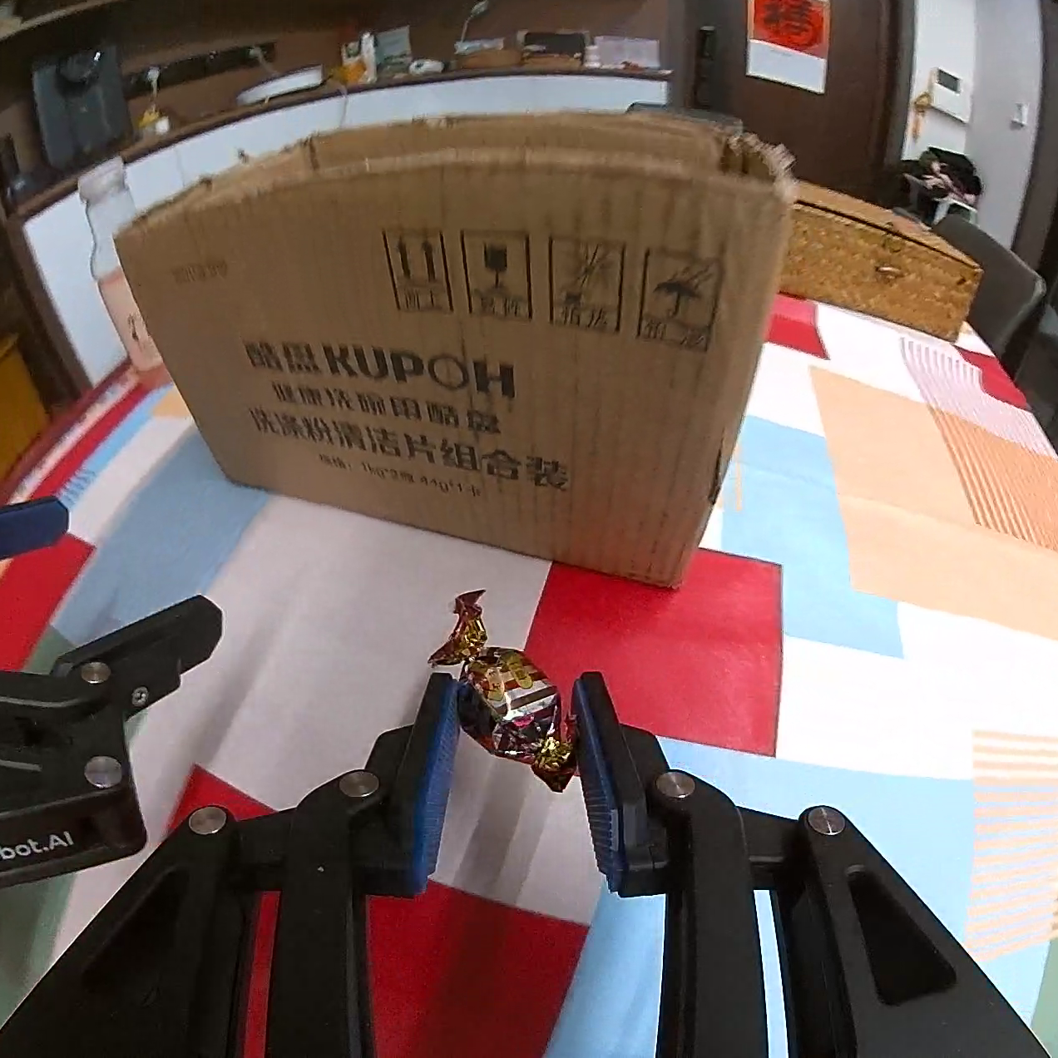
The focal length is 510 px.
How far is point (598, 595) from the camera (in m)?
0.200
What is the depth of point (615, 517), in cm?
17.2
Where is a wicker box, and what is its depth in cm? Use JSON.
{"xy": [856, 256], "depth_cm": 32.7}
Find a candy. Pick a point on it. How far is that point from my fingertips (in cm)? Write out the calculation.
Where the fingertips would meet: pixel (519, 691), depth: about 12.9 cm
Candy: pixel (509, 706), depth: about 11.0 cm
Ahead = object depth - fingertip depth = 11.0 - 12.9 = -1.9 cm
Right of the fingertips: about -0.2 cm
Down from the fingertips: about -0.2 cm
Straight-line distance = sqrt(ahead^2 + right^2 + down^2) = sqrt((-1.9)^2 + (-0.2)^2 + (-0.2)^2) = 1.9 cm
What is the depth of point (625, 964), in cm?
11.7
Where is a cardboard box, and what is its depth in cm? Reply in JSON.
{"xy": [500, 331], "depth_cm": 12.6}
